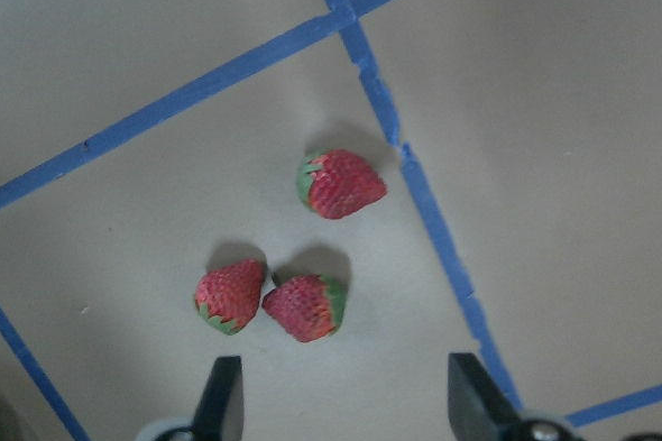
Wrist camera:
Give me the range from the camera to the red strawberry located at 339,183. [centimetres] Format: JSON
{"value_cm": 22.1}
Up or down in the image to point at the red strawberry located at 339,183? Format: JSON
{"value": "up"}
